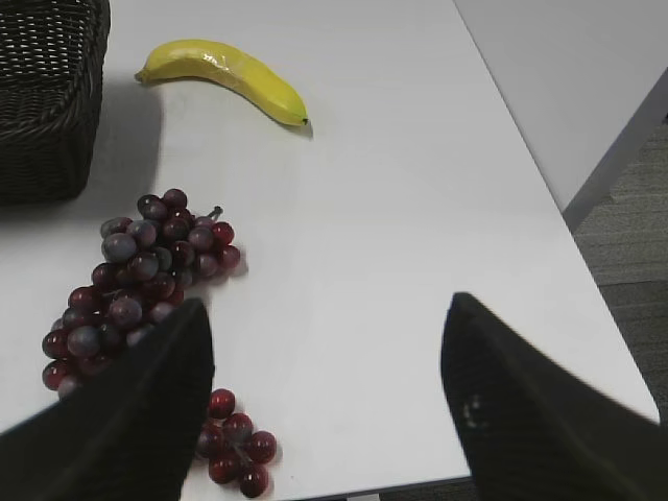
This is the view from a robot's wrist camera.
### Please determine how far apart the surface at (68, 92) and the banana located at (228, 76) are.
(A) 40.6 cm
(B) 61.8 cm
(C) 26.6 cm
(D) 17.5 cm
D

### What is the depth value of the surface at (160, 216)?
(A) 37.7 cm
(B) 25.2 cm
A

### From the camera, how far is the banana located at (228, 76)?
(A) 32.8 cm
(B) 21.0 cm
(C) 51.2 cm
C

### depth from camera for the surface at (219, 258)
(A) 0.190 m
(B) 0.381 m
B

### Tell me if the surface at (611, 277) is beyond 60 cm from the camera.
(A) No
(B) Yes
B

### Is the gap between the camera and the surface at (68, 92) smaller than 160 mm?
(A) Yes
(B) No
B

